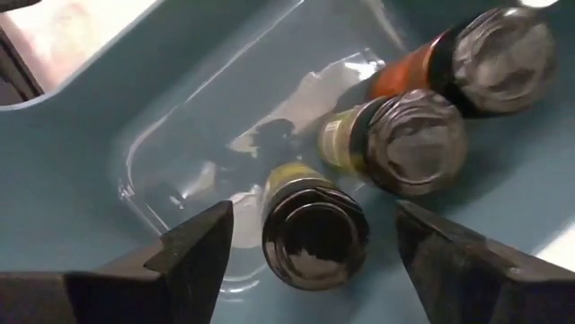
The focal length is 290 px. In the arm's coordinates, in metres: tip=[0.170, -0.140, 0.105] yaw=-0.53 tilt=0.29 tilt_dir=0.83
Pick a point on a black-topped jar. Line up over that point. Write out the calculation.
Black-topped jar: at (316, 228)
Where the gripper would land: (316, 215)
Offset right in the image ≈ 0.001 m
Offset up in the image ≈ -0.005 m
Image right, in the arm's axes = (cos(yaw), sin(yaw)) = (cos(-0.53), sin(-0.53)) = (0.863, -0.506)
Image up, in the arm's axes = (-sin(yaw), cos(yaw)) = (0.506, 0.863)
Move = offset right × image right + offset up × image up = 0.001 × (0.863, -0.506) + (-0.005) × (0.506, 0.863) = (-0.002, -0.005) m
New position = tip + move = (0.170, -0.140) + (-0.002, -0.005) = (0.168, -0.145) m
Distance to move = √((-0.002)² + (-0.005)²) = 0.005 m
Already lined up (within 0.02 m)? 0.005 < 0.02, so yes
